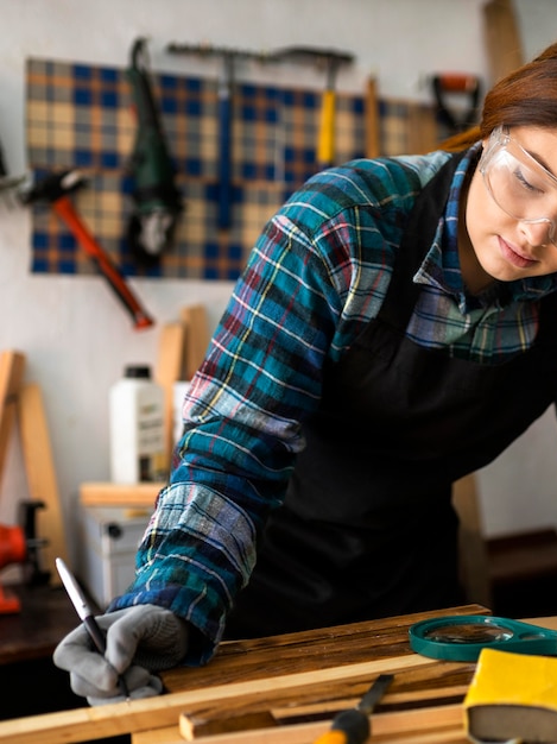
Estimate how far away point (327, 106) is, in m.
2.900
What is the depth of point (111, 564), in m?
2.334
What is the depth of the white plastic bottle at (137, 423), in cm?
254.5
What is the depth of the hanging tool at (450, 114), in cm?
309.8
